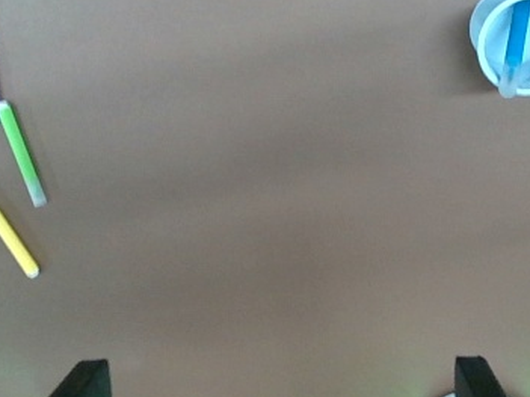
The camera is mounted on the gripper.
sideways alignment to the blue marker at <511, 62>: 18.2 centimeters right
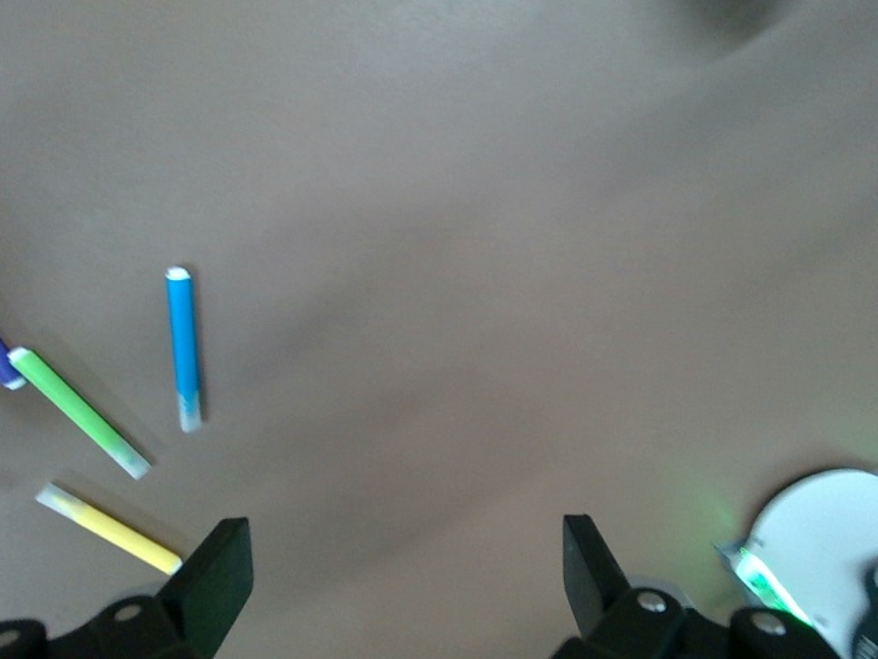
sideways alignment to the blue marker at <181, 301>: 17.2 centimeters left
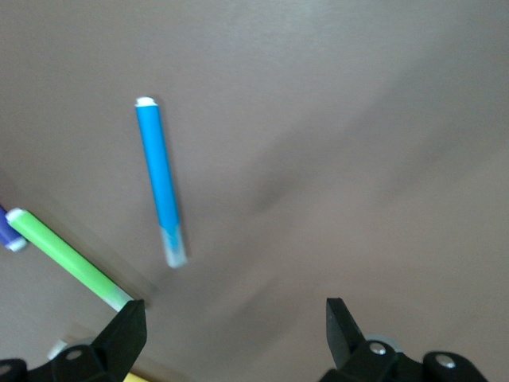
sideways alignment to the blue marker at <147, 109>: 6.4 centimeters left
